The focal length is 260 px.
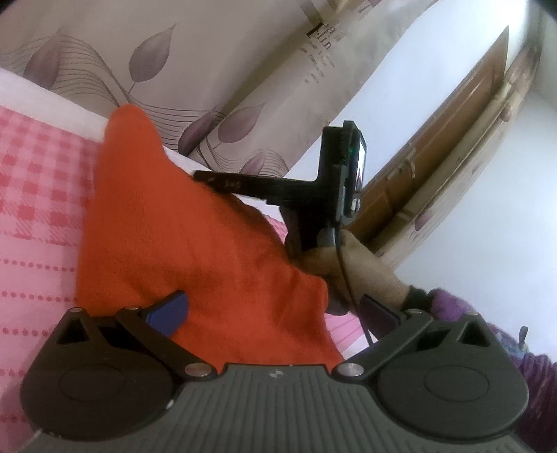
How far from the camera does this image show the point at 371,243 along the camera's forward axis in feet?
4.10

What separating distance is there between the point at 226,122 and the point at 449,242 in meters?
1.51

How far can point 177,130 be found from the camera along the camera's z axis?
0.37m

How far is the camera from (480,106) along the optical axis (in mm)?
984

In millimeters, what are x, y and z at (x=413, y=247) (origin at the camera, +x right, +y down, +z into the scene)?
(745, 93, 1287)

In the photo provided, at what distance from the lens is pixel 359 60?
0.42m

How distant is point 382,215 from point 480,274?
0.83 m

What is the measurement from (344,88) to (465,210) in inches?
52.48

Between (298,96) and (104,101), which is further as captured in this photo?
(298,96)

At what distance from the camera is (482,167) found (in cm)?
118.9

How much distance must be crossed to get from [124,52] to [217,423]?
1.257 feet

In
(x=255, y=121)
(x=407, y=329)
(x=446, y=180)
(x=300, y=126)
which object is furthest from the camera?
(x=446, y=180)

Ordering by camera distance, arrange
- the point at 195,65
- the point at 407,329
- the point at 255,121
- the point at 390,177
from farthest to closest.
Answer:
the point at 390,177 → the point at 255,121 → the point at 195,65 → the point at 407,329

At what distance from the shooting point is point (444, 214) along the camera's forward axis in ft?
4.22

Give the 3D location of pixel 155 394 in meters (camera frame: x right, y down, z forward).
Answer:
(-0.029, 0.039, 0.048)

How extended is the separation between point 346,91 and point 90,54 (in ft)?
1.56

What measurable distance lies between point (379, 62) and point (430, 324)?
0.58 meters

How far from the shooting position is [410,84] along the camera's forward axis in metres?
0.59

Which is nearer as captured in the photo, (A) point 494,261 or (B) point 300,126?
(B) point 300,126

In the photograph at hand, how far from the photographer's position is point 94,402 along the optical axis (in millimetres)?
39

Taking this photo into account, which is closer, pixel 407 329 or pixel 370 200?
pixel 407 329

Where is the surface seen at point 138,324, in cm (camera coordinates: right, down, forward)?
(-5.1, 3.4, 8.0)

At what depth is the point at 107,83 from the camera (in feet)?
0.82
